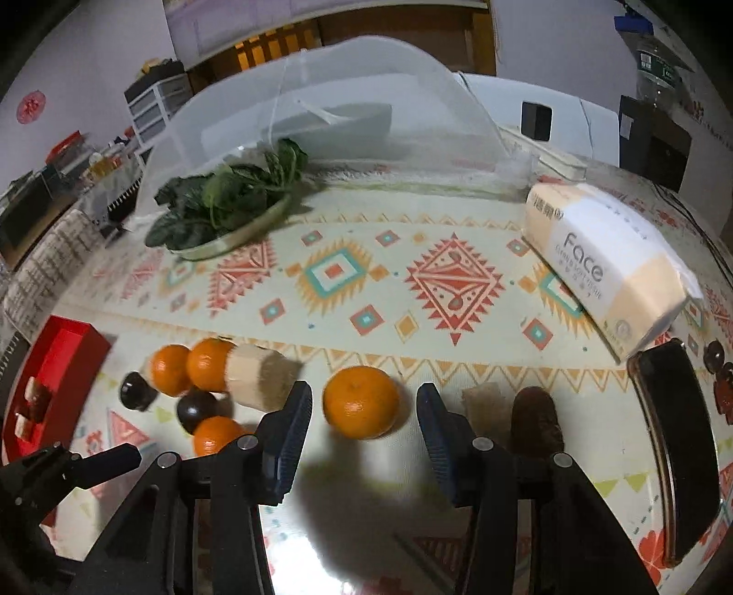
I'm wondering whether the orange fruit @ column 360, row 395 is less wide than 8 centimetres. yes
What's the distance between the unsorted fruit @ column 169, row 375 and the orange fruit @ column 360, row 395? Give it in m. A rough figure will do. 0.12 metres
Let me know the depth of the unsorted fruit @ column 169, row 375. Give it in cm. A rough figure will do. 14 centimetres
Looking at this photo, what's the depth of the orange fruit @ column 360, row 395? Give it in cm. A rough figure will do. 12 centimetres
